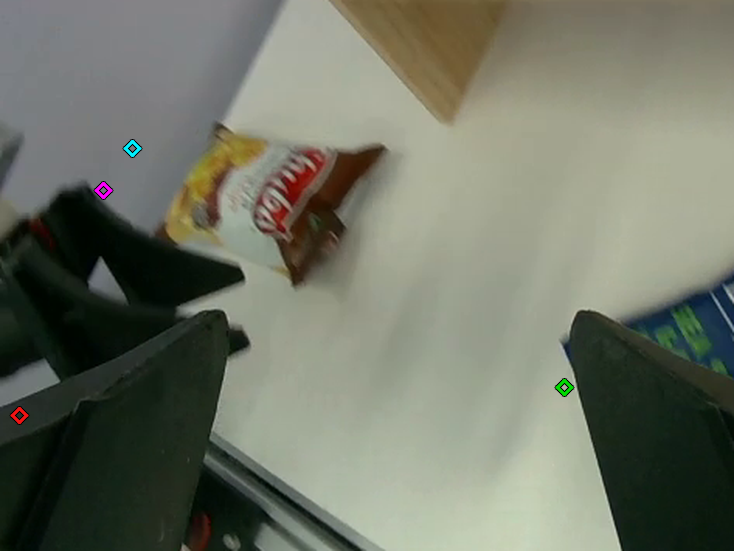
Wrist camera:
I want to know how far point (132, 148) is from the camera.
0.820 m
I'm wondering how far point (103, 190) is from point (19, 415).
0.785 m
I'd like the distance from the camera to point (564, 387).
0.468 m
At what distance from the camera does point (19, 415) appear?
0.089 m
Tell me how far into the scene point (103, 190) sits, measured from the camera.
0.805 m
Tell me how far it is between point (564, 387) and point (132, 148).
0.638 m
